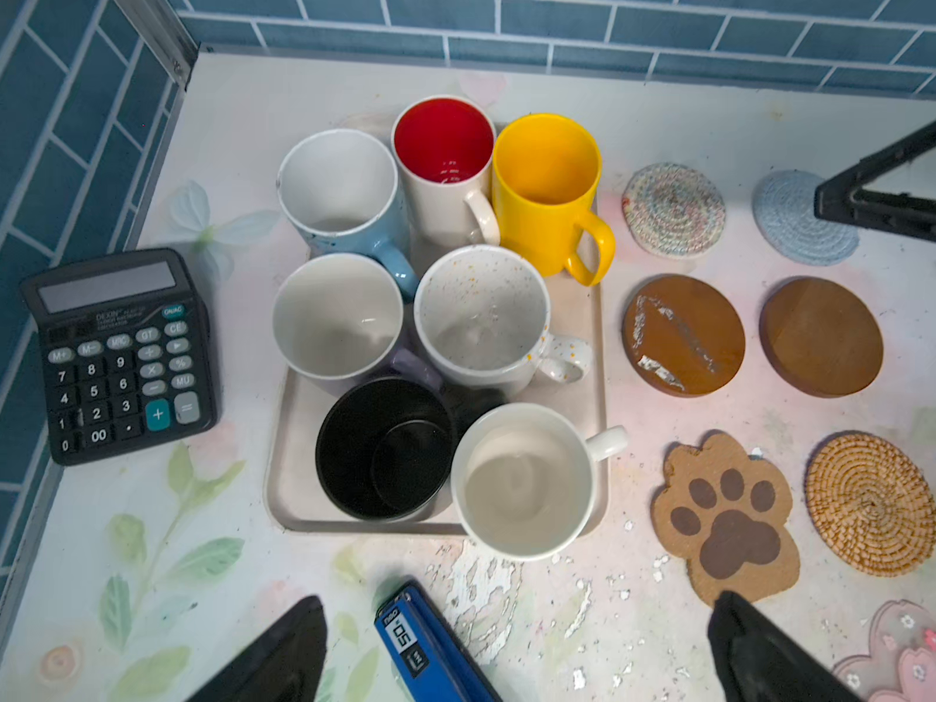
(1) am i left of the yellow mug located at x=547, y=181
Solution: yes
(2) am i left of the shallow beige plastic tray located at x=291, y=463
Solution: no
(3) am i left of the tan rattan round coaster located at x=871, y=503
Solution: yes
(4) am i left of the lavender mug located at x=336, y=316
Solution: no
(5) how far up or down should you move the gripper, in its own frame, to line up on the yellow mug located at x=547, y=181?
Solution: 3.1 inches up
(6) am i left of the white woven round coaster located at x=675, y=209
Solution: yes
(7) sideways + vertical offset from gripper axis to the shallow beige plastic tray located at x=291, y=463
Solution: 7.1 inches left; 4.4 inches down
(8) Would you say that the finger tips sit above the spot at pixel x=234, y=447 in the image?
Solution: no
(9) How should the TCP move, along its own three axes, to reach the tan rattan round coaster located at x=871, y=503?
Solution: 12.0 inches right; 5.8 inches down; 7.5 inches forward
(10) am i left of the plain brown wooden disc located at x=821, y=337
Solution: yes
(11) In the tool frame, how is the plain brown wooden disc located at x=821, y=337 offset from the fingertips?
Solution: 11.3 inches right; 1.6 inches down; 11.0 inches forward
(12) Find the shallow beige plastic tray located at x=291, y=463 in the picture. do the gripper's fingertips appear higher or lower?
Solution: lower
